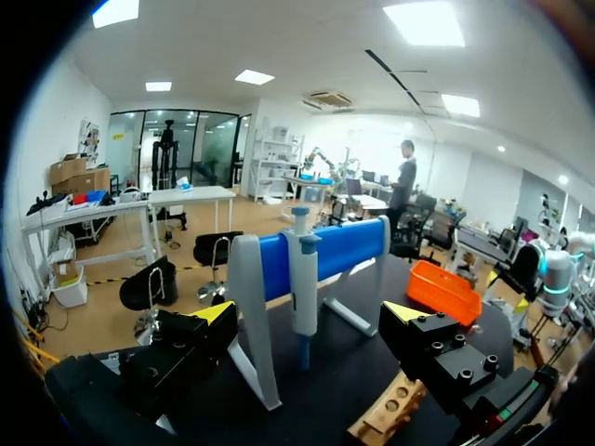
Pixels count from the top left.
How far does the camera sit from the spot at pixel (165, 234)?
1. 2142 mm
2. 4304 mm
1
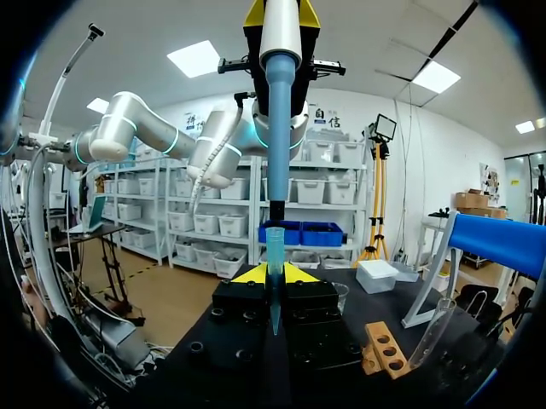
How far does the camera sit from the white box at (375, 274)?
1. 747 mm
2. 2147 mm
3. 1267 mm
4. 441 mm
4
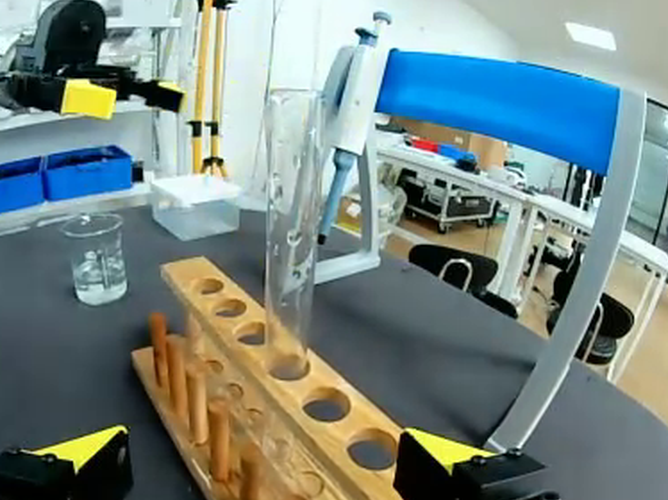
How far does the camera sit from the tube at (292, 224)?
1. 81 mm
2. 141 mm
2
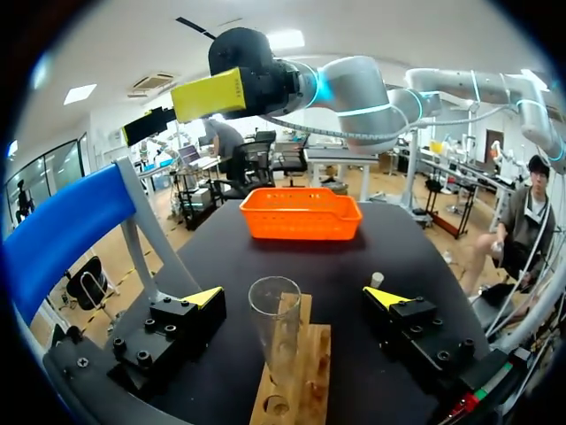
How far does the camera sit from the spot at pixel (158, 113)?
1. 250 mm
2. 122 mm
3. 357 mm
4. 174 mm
2
